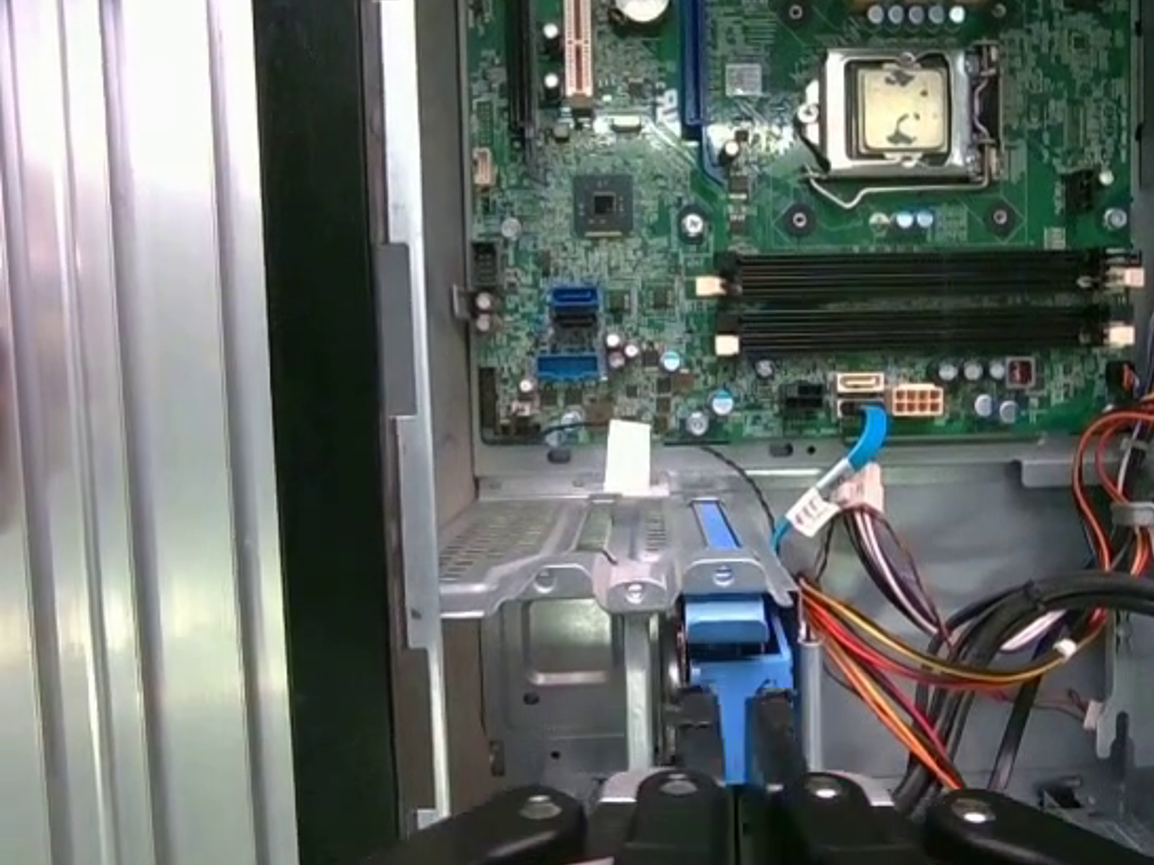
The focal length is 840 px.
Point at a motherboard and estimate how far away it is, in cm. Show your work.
Location: (804, 142)
Opposite edges: (472, 170), (1130, 163)
Size in pixels = √((1130 − 472)² + (170 − 163)²) = 658 px
Real size ≈ 24.4 cm
Depth = focal length × real size / size in pixels = 840 × 24.4 / 658 = 31.1 cm
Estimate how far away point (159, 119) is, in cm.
31.5
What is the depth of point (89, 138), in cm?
31.5
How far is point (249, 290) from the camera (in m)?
0.32
